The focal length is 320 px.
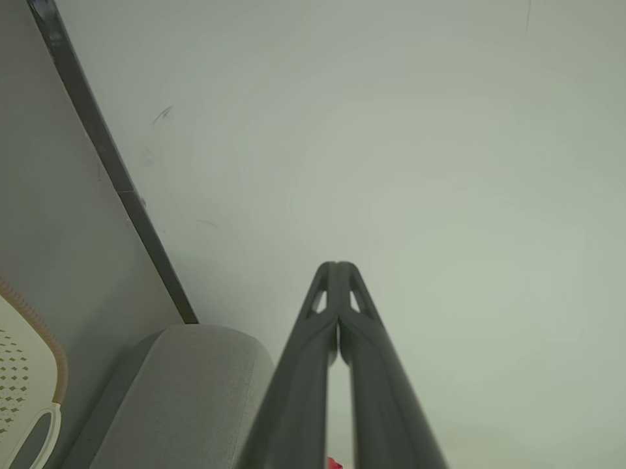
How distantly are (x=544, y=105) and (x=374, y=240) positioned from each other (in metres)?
0.306

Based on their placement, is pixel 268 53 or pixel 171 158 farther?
pixel 171 158

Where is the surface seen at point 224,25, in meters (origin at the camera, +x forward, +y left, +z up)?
(0.419, 0.112, 0.266)

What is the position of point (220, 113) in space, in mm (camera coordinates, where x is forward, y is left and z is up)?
(474, 132, 174)

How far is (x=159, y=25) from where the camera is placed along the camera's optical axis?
1.426 ft

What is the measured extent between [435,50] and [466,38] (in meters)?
0.038

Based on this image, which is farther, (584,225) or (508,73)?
(584,225)

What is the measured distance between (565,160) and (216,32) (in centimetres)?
51.3

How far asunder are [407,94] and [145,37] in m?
0.359

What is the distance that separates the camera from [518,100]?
1.305ft

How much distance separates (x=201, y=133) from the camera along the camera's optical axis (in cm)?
49.8

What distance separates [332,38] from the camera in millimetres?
398

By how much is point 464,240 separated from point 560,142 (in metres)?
0.194

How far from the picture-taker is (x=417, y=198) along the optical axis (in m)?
0.474

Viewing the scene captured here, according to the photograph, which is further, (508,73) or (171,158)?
(171,158)

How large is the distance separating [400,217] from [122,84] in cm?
45.7

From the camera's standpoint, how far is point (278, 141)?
475 mm

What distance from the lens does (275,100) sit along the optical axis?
17.57 inches

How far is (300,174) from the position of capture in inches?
19.42

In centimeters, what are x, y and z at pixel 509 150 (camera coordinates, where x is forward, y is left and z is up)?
(42.4, -27.6, 12.0)

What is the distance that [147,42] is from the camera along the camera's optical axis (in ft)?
1.469
